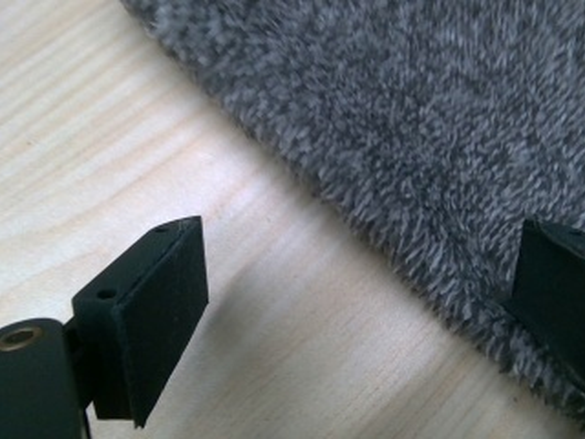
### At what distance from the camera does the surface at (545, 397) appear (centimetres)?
8

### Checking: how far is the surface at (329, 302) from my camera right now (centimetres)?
11

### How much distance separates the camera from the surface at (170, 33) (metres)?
0.11

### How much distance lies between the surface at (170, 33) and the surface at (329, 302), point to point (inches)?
3

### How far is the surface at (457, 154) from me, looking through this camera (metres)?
0.10

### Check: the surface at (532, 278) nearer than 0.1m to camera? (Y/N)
Y.

